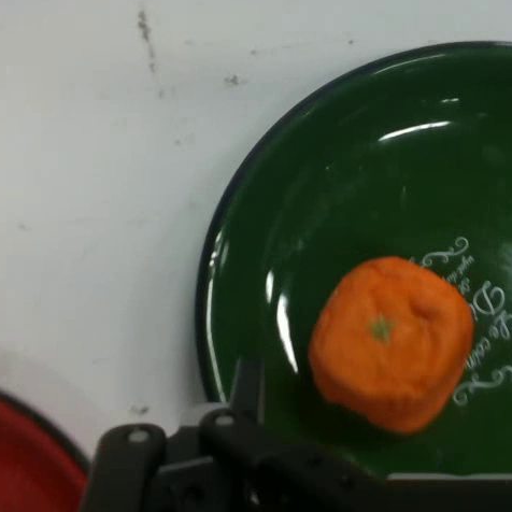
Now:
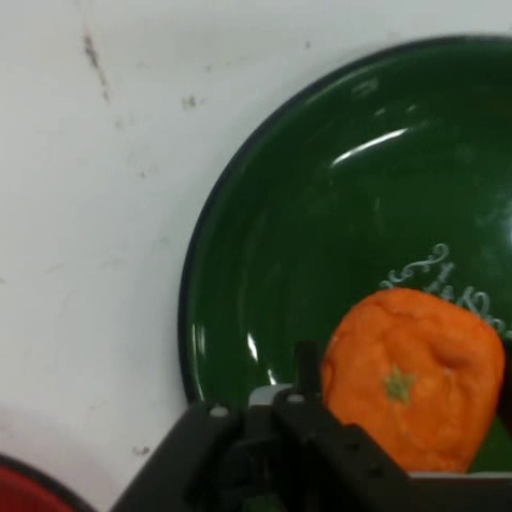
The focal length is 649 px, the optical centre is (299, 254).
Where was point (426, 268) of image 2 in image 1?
[446, 259]
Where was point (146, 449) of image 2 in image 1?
[144, 409]
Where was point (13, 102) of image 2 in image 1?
[62, 63]
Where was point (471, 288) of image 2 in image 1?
[488, 283]
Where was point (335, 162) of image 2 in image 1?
[366, 147]
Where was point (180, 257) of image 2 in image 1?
[203, 224]
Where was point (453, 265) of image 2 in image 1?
[472, 258]
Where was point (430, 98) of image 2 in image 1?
[467, 98]
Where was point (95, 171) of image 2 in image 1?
[132, 135]
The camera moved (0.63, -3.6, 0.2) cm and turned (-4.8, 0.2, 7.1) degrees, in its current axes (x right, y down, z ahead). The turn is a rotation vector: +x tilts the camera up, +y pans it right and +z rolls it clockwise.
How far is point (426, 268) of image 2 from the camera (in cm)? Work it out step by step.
Same point in image 1: (446, 259)
Lens distortion: small
With the camera's turn undone = (446, 259) rotated by (4.8, -0.2, -7.1) degrees = (440, 187)
Shift in y = 187 - 268 = -81 px
Pixels from centre = 187 - 254 = -67 px
Depth = (focal length * move down - pixels from centre * move ahead) / shift = (649 * (-3.6) - (-67) * 0.2) / (-81) = (-2336.4 - (-13.4)) / (-81) = -2323 / (-81) = 28.7 cm
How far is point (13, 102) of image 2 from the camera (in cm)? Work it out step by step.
Same point in image 1: (62, 63)
Lens distortion: small
With the camera's turn undone = (62, 63) rotated by (4.8, -0.2, -7.1) degrees = (27, 34)
Shift in y = 34 - 102 = -68 px
Pixels from centre = 34 - 254 = -220 px
Depth = (focal length * move down - pixels from centre * move ahead) / shift = (649 * (-3.6) - (-220) * 0.2) / (-68) = (-2336.4 - (-44)) / (-68) = -2292.4 / (-68) = 33.7 cm
